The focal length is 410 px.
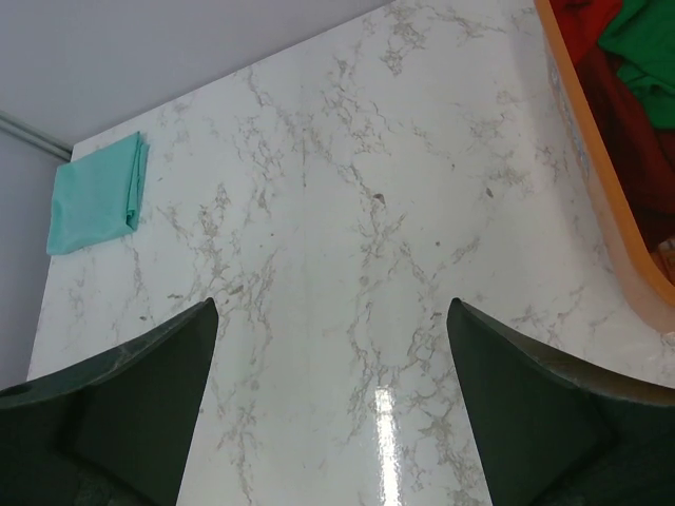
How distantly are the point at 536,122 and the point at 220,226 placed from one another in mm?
448

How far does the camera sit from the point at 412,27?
57.8cm

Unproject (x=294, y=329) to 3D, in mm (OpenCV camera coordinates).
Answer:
(-52, 95, 522)

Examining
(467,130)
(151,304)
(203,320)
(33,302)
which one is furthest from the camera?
(33,302)

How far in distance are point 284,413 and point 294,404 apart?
0.060 feet

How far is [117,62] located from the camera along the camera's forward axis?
2.309 ft

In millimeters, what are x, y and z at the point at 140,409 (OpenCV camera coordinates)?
(-44, 35, 93)

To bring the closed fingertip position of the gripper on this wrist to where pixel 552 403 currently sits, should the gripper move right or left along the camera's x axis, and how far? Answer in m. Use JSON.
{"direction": "right", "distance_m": 0.044}

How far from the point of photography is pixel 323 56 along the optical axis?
25.20 inches

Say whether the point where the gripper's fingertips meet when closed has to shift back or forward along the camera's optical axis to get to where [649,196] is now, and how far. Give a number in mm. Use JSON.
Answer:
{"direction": "forward", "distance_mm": 172}

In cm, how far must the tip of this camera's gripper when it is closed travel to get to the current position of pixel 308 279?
38.6

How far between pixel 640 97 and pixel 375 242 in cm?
28.8

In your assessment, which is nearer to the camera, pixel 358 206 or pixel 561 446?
pixel 561 446

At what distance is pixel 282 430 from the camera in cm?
49.0

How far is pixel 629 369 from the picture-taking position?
36.0 centimetres

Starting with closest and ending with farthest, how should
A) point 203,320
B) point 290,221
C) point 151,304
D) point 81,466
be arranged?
point 81,466, point 203,320, point 290,221, point 151,304

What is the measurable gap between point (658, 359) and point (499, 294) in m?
0.141

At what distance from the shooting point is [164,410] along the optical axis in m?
0.104

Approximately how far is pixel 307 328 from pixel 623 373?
329 millimetres

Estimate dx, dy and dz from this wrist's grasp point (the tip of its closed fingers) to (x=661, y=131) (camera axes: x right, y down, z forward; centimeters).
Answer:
(25.1, -11.4, 16.2)

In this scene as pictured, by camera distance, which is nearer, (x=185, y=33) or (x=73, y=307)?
(x=185, y=33)

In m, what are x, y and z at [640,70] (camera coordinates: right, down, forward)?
(0.236, -0.143, 0.316)

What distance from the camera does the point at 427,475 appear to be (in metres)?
0.407

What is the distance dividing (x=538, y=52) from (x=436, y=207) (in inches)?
8.71

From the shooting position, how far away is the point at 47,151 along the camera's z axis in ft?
2.939

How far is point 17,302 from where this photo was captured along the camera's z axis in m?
0.797
